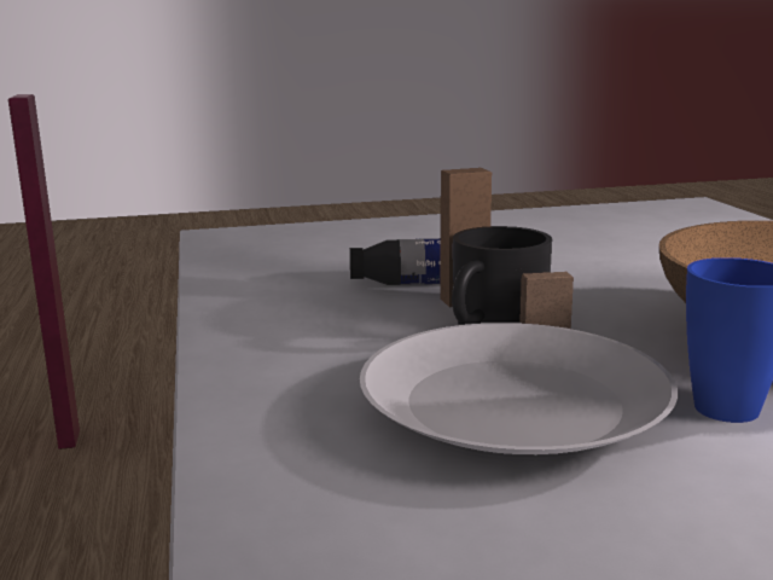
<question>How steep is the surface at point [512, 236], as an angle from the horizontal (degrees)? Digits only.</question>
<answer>90</answer>
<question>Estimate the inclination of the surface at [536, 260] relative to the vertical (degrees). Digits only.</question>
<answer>1</answer>
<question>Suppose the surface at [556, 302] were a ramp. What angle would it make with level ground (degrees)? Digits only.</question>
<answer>90</answer>
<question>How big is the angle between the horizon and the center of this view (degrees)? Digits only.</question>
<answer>18</answer>
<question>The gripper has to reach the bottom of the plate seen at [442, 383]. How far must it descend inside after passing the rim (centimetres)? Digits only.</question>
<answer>1.8</answer>
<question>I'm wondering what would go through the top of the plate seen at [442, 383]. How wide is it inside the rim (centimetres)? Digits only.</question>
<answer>19.4</answer>
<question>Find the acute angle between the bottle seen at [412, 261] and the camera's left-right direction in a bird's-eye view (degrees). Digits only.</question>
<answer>3</answer>
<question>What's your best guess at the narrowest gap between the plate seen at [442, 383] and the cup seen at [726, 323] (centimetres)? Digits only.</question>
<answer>1.3</answer>
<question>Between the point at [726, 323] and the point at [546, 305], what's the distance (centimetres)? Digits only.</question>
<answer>16.6</answer>
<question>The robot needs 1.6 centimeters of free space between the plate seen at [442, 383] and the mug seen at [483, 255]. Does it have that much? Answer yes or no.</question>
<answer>no</answer>
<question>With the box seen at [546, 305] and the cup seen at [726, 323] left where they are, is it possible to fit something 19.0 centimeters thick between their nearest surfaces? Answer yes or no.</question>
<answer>no</answer>
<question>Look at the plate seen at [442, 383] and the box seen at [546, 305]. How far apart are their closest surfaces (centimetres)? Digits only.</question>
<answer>1.0</answer>
